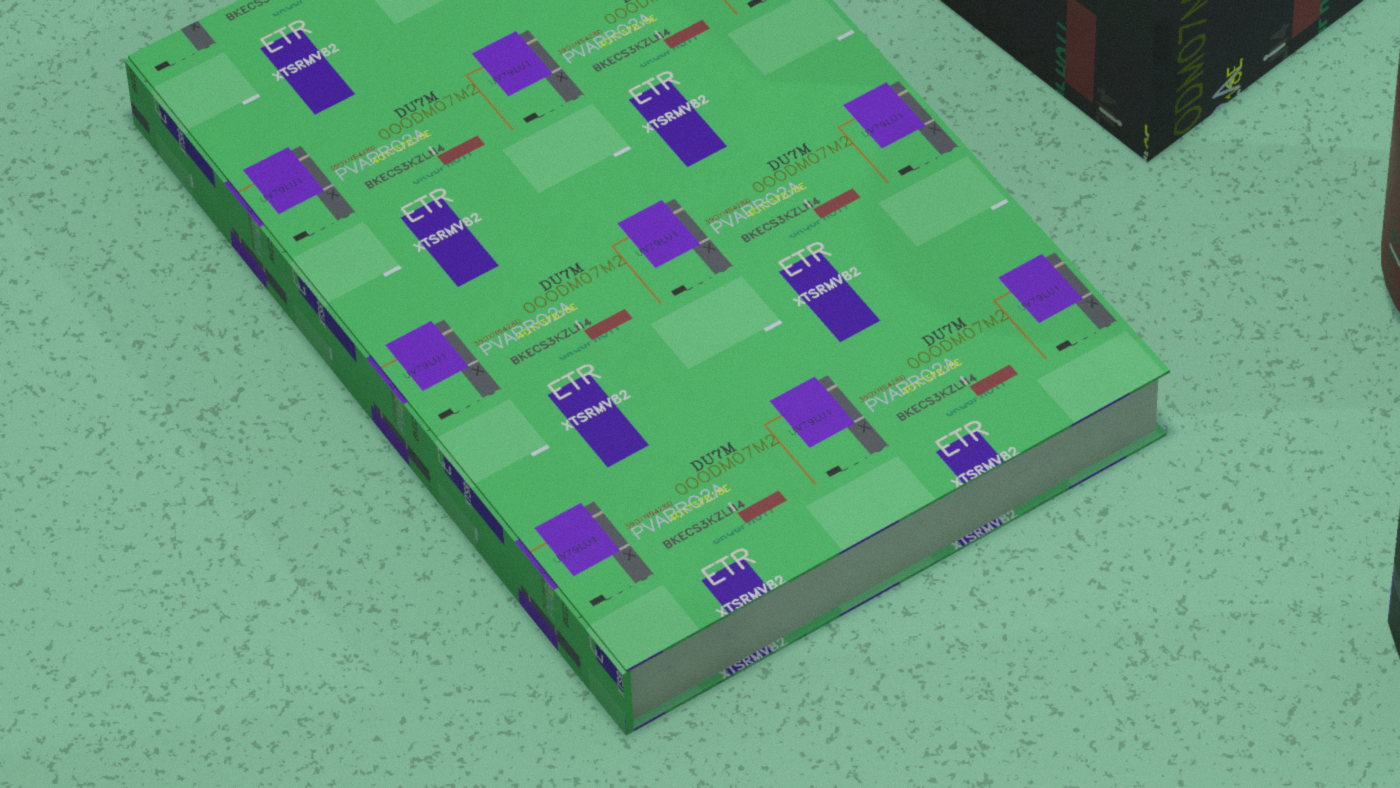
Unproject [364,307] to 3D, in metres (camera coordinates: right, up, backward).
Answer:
(-0.074, 0.019, -1.403)

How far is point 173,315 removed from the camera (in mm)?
1434

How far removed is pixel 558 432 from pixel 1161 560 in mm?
135

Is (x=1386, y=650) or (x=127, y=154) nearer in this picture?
(x=1386, y=650)

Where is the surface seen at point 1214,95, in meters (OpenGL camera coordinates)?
(0.118, 0.069, -1.457)

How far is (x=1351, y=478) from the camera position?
4.585 feet

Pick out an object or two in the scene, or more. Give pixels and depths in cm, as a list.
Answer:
- book [654, 302]: 140.2 cm

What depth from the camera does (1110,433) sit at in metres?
1.395

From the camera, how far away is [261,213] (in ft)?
4.661

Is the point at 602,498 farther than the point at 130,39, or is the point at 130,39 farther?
the point at 130,39

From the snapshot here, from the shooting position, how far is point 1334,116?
1462mm

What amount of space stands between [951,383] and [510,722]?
0.123 m

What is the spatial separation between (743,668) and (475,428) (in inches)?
3.11

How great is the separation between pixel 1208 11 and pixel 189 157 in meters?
0.233

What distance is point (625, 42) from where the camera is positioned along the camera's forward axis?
144.9cm

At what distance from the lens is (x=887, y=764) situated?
4.441 feet

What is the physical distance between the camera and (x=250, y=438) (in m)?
1.412

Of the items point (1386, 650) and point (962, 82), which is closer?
point (1386, 650)
